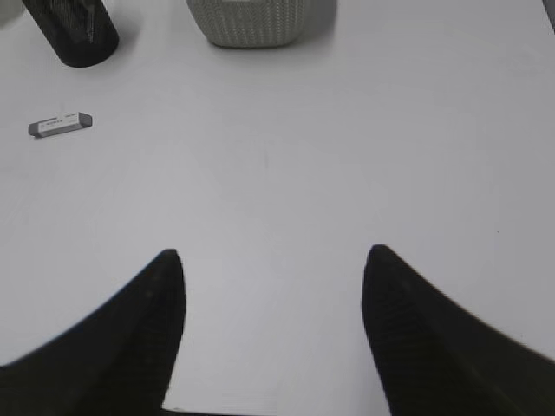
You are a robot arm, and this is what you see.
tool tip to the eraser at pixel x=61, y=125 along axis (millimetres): 353
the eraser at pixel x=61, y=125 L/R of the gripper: left
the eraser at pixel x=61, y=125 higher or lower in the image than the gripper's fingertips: higher
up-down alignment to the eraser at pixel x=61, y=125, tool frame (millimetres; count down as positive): 51
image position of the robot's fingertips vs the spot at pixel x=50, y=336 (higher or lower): higher
